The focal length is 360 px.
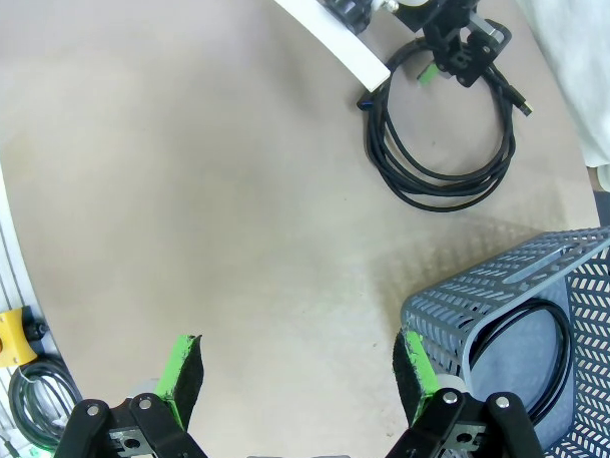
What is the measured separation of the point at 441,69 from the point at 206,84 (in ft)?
0.631

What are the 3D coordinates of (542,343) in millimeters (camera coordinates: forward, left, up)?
(324, -261, -123)

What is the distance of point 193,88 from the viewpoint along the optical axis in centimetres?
28.5

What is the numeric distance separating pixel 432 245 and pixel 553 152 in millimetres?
189

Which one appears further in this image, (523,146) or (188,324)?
(523,146)

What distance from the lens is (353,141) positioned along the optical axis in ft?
0.988

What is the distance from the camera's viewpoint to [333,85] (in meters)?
0.299

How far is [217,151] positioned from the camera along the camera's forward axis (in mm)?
288

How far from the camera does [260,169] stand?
0.292 m

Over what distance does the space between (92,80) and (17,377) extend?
1.389 ft

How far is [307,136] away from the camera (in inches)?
11.68

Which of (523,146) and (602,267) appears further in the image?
(523,146)

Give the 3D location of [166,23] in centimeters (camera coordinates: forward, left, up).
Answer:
(28.1, 12.7, 19.1)

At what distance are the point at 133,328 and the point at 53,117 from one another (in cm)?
20.9

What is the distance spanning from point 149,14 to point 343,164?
0.234m

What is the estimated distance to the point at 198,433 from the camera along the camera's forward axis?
0.286 metres

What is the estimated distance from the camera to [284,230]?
29.5 centimetres

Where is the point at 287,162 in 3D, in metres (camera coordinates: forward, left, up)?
(0.295, 0.014, 0.054)

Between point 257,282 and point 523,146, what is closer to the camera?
point 257,282

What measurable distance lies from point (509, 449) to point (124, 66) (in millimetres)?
360

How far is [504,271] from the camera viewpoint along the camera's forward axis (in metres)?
0.256
